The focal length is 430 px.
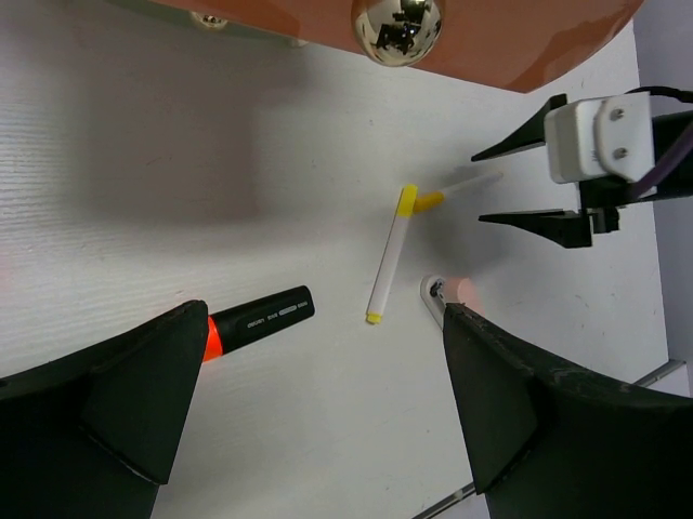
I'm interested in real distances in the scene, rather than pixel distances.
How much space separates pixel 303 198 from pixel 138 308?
137 mm

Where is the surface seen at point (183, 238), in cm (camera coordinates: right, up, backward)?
(-9.9, 1.6, -27.1)

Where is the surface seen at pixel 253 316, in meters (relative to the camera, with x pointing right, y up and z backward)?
(-0.056, -0.035, -0.281)

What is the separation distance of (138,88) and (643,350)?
0.701 meters

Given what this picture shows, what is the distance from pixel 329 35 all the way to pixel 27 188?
199 mm

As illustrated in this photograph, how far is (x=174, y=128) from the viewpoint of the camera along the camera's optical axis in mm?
270

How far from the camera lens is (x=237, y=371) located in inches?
11.32

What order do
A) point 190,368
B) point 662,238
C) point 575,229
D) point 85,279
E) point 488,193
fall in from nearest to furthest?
1. point 190,368
2. point 85,279
3. point 575,229
4. point 488,193
5. point 662,238

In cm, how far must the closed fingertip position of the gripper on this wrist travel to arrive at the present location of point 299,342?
17.0

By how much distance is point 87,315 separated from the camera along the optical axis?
0.791 ft

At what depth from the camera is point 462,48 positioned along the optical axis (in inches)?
5.20

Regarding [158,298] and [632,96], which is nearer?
[632,96]

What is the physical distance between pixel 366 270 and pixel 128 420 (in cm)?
26.2

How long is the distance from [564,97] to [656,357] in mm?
543

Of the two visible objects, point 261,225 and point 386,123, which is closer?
point 261,225

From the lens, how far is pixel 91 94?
246 mm

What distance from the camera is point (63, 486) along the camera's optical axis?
0.074m

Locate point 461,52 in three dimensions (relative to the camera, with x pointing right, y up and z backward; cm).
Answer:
(3.9, 6.8, -13.5)

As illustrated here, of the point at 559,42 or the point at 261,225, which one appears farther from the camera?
the point at 261,225

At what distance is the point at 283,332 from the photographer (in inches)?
12.03

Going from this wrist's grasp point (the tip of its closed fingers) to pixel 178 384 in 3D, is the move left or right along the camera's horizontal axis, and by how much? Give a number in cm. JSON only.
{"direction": "left", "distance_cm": 4.2}

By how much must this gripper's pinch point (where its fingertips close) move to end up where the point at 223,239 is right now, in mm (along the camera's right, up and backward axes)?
(-72, 33, -136)

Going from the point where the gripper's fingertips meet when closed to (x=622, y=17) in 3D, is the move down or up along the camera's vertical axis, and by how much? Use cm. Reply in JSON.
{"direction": "up", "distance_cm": 9.3}

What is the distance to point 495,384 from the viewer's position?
0.325 ft

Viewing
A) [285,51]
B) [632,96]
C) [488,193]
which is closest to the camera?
[632,96]

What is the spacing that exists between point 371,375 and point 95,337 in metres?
0.203

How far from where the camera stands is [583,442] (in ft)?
0.209
